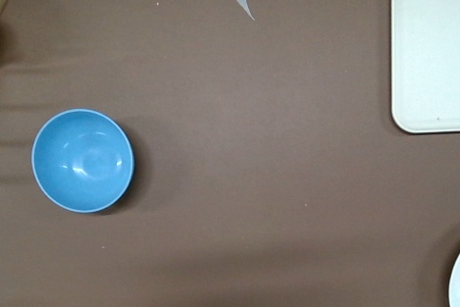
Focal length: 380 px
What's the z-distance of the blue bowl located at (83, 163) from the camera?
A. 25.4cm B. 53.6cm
B
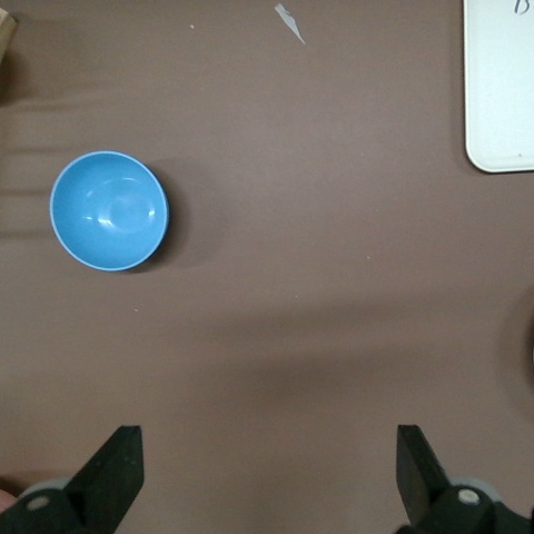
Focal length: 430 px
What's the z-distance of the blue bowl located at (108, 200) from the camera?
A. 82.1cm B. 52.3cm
B
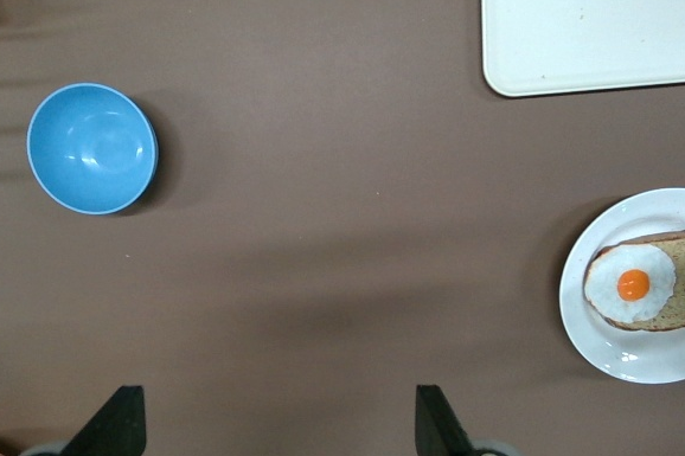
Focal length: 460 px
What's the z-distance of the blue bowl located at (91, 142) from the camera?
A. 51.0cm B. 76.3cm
A
